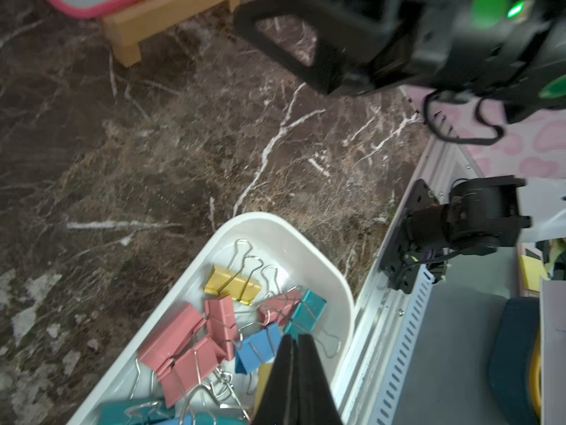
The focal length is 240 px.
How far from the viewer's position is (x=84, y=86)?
229 millimetres

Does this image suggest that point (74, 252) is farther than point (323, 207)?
No

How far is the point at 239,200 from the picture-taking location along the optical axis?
0.27m

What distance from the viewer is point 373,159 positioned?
1.286ft

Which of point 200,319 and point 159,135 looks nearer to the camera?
point 200,319

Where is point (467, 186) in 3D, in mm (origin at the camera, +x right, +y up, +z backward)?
(238, 31, -291)

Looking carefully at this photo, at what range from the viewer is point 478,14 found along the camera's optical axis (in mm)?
99

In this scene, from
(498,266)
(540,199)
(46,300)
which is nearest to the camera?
(46,300)

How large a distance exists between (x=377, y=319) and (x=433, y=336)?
129 mm

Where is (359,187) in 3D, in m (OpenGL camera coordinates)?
(0.121, 0.036, -0.365)

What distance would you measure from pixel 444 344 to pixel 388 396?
14.9 cm

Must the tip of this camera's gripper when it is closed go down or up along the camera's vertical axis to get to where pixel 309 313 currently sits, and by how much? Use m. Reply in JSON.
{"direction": "down", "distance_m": 0.049}

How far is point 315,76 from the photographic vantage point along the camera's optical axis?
0.18m

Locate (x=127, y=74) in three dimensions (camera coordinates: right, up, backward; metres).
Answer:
(-0.154, 0.129, -0.247)

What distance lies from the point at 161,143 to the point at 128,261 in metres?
0.11

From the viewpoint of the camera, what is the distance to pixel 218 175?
26.9cm

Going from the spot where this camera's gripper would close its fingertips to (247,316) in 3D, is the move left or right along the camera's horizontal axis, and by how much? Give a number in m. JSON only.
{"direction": "left", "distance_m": 0.043}

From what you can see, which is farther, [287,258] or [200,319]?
[287,258]

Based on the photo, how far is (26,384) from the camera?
0.18 meters

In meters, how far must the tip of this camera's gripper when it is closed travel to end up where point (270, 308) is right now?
0.16

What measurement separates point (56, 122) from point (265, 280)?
9.14 inches

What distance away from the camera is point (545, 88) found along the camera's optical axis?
0.378 ft

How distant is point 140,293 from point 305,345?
194 mm

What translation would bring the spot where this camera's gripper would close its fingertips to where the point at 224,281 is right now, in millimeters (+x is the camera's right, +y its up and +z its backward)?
(-62, -12, -139)

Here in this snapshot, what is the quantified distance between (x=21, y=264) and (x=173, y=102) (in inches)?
7.16

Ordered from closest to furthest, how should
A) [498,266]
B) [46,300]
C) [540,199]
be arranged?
[46,300], [540,199], [498,266]

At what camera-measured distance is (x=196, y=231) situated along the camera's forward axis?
0.817 ft
